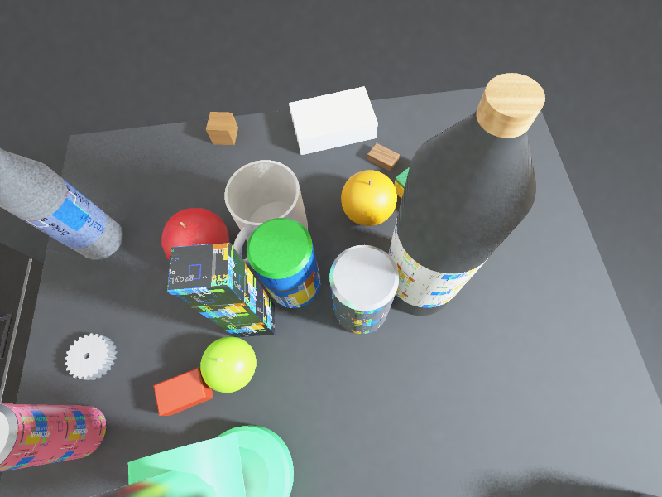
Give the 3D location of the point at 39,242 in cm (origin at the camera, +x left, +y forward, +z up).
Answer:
(102.8, 136.4, 2.2)

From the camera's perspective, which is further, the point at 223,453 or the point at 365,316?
the point at 365,316

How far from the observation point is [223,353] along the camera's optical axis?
410mm

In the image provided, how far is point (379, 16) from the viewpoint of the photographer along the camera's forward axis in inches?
68.05

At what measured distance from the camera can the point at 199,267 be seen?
296 millimetres

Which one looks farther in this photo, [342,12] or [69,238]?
[342,12]

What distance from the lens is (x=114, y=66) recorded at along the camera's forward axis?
168.4cm

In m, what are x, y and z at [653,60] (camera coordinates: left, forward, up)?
(-1.297, 1.558, 0.758)

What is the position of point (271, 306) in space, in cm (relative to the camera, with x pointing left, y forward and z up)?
(7.1, 46.3, -6.9)

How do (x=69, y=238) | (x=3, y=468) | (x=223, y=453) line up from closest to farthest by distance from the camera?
1. (x=223, y=453)
2. (x=3, y=468)
3. (x=69, y=238)

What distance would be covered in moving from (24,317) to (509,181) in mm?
1396

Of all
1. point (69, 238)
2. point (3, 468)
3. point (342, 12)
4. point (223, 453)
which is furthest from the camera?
point (342, 12)

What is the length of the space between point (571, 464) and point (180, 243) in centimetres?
48.3

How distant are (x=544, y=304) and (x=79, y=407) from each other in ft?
1.77

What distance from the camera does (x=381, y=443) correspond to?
41.8 cm

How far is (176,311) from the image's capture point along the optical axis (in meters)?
0.49

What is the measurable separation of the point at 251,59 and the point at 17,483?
1.64m

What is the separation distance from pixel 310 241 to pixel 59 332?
0.35m

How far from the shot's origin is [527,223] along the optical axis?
51.1 centimetres

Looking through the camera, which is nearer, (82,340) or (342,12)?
(82,340)

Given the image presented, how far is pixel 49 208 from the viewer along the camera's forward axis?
1.343ft

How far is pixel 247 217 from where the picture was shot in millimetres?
517

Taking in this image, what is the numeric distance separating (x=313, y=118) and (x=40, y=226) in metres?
0.36
